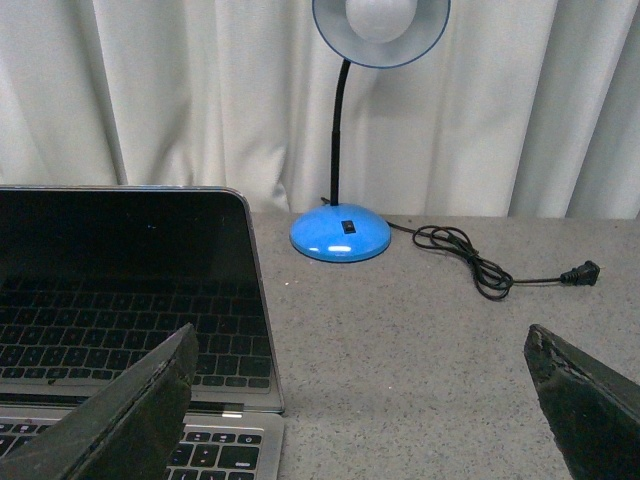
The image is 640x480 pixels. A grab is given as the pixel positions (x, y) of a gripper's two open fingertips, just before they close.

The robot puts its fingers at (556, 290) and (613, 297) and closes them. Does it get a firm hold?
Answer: No

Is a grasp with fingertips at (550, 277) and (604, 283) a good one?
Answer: Yes

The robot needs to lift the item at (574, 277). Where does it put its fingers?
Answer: [[566, 268], [593, 290]]

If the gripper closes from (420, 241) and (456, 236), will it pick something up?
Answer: No

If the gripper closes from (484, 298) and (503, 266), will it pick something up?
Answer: Yes

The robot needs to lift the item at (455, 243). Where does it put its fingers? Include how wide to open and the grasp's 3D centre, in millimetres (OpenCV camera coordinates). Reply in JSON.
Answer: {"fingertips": [[460, 280], [508, 271]], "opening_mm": 71, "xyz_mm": [205, 39, 496]}

